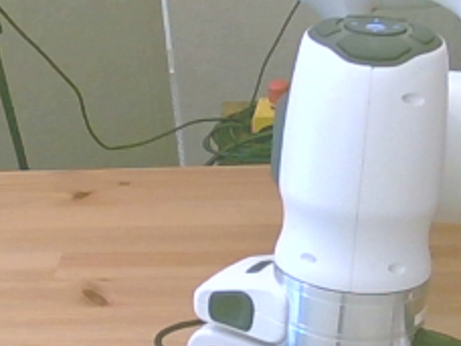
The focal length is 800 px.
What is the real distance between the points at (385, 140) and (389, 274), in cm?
7.1
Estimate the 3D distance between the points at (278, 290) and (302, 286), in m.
0.020
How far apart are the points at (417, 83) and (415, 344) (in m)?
0.144
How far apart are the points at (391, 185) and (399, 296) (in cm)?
6.2
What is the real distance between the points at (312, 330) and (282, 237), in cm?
5.3
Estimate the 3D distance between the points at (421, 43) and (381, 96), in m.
0.037
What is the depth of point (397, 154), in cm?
38.5
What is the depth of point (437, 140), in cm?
39.6
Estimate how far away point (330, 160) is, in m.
0.389
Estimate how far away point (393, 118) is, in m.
0.379
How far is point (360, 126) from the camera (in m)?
0.380
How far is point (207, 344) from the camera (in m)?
0.485
